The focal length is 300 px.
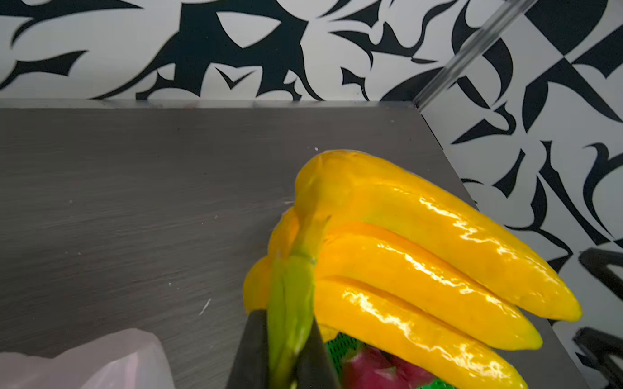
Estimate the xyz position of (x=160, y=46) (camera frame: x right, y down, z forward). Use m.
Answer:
(-0.251, -0.230, 0.455)

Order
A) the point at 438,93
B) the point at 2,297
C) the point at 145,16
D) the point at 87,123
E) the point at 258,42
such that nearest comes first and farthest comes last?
the point at 2,297
the point at 145,16
the point at 87,123
the point at 258,42
the point at 438,93

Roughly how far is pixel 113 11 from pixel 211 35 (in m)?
0.150

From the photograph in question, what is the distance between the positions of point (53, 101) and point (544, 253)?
3.376 ft

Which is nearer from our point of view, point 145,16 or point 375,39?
point 145,16

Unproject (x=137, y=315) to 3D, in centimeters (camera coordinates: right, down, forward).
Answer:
(-22.2, 14.2, 38.2)

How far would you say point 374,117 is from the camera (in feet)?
2.579

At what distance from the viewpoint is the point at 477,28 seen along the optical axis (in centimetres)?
75.3

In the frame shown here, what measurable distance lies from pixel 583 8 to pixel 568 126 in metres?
0.218

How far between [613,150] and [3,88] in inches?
42.21

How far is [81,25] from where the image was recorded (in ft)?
1.238

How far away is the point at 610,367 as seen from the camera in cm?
22.6

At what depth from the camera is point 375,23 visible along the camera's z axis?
606 mm

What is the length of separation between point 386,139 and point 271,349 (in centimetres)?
72.8

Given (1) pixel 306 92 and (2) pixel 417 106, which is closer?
(1) pixel 306 92

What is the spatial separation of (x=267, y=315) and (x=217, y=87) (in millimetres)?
573

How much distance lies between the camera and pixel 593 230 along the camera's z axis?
687mm

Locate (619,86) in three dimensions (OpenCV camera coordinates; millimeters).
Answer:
(567, -193, 610)

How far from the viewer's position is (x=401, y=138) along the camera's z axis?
0.795 metres

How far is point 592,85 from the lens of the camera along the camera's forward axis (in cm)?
63.9

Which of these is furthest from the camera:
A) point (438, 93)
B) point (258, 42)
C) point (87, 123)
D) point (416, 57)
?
point (438, 93)

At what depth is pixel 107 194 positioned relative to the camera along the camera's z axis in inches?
16.43

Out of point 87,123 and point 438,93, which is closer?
point 87,123
